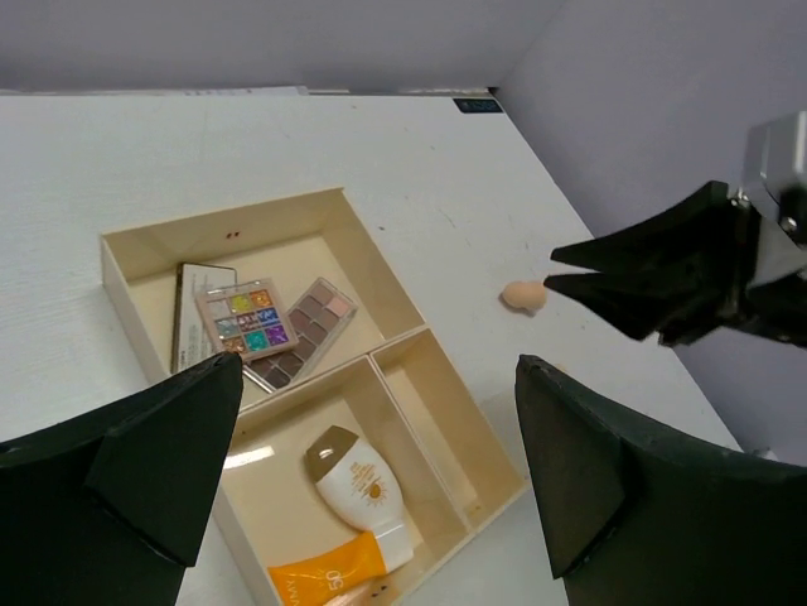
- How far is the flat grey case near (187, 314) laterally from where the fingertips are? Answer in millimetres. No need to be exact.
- Roughly 172 millimeters left.
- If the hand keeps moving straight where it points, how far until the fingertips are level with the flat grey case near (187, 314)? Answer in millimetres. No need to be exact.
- Looks like 179 millimeters.
